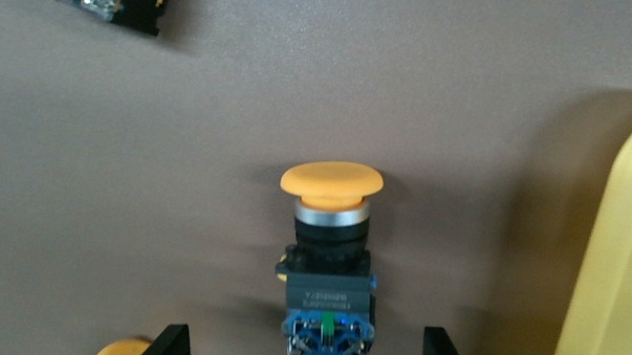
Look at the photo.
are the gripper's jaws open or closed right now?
open, with a gap between them

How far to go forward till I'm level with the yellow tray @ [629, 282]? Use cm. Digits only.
0.9

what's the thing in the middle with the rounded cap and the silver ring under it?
it's a mushroom-head push button switch.

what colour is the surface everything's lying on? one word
grey

